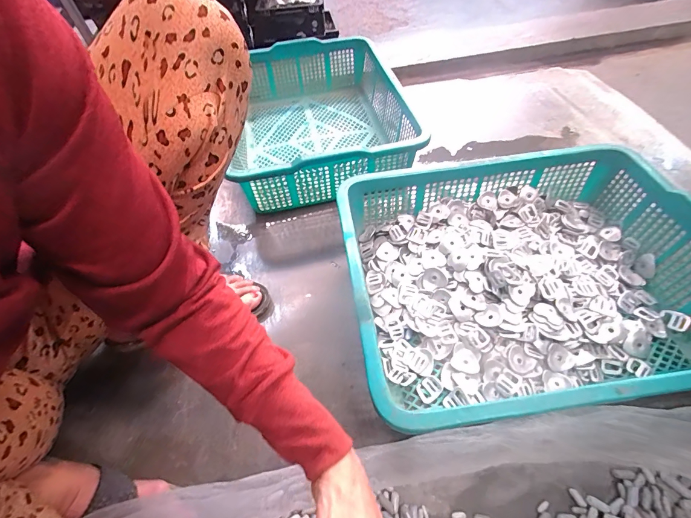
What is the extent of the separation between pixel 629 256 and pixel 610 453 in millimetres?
336

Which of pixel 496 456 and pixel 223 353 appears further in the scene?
pixel 496 456

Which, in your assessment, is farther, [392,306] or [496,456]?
[392,306]

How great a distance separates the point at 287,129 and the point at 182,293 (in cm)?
66.1

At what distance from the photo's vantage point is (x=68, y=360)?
0.378 meters

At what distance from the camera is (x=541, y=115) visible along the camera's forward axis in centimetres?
85.6

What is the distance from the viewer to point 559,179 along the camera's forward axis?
1.937 ft

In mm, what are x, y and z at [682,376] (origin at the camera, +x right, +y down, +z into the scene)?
(326, 113, 331)

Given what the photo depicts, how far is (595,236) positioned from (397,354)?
380 mm

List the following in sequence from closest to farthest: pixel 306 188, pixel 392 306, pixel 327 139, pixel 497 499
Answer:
1. pixel 497 499
2. pixel 392 306
3. pixel 306 188
4. pixel 327 139

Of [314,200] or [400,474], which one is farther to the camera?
[314,200]

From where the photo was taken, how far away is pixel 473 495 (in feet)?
1.266

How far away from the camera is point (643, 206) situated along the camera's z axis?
0.526 m

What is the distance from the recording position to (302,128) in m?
0.831

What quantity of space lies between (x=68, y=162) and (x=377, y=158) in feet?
1.623

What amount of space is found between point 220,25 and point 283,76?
0.702 meters

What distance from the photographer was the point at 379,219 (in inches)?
23.13

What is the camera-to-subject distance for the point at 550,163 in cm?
56.1

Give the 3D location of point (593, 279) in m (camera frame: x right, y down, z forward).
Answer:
(0.367, 0.030, 0.508)

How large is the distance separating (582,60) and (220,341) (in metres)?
1.662

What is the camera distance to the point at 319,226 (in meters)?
0.658

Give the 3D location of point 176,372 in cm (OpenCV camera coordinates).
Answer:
(-24.4, 16.3, 49.5)

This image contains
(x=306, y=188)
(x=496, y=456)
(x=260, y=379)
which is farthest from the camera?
(x=306, y=188)
